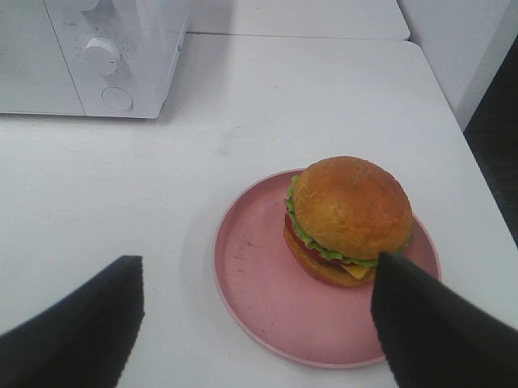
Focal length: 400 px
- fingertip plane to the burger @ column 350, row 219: 18.3 centimeters
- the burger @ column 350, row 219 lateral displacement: right by 7.5 centimeters
